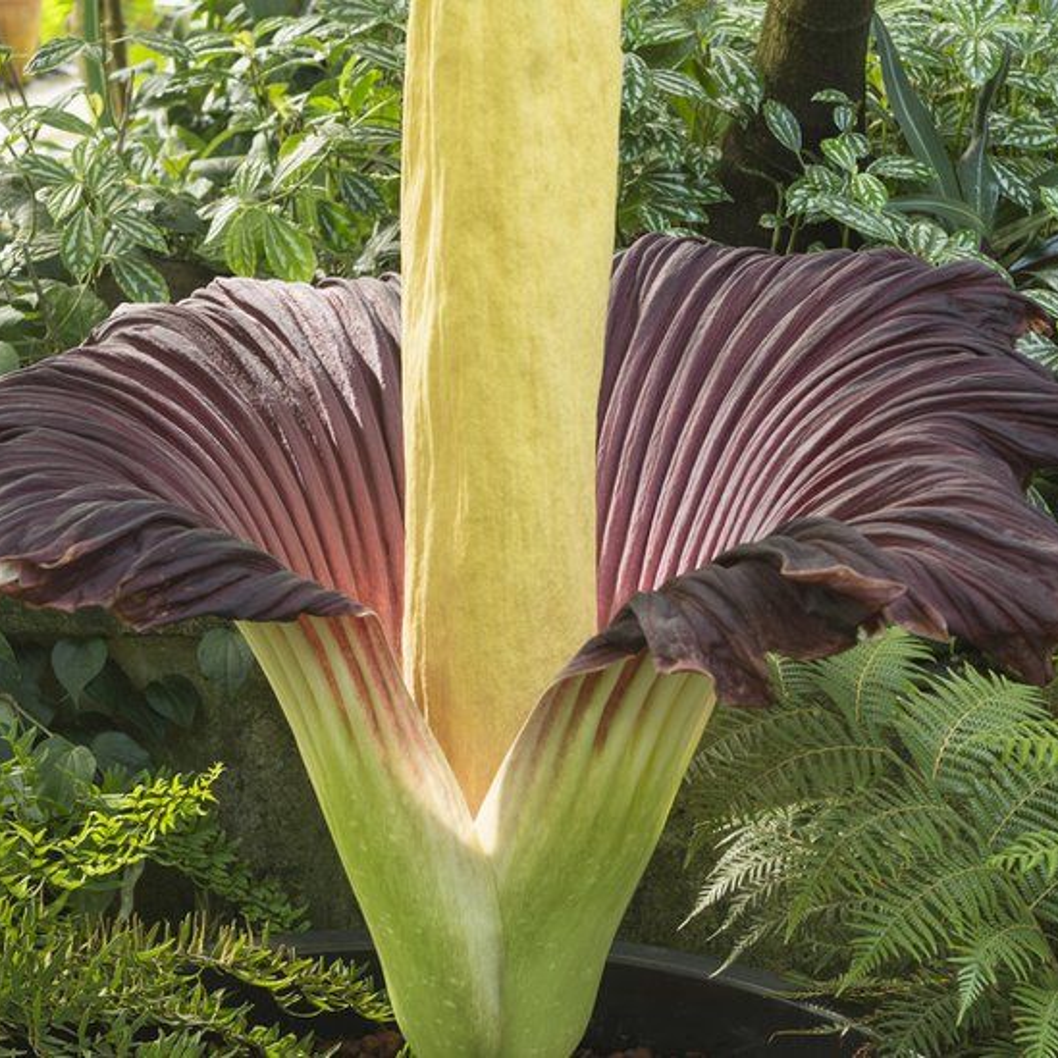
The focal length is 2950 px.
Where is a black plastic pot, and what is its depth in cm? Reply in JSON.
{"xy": [642, 1006], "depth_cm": 263.3}
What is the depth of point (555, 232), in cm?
218.1
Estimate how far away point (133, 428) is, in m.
2.313
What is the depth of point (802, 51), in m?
3.281
